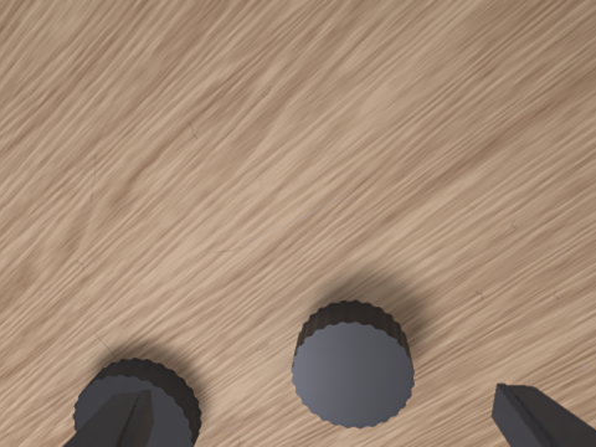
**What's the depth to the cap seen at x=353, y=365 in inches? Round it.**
~7 inches

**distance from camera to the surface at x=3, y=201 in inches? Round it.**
~8 inches

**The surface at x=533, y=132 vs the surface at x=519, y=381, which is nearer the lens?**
the surface at x=533, y=132

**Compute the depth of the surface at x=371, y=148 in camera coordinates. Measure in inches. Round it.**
~7 inches

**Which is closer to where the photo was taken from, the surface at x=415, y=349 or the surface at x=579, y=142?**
the surface at x=579, y=142

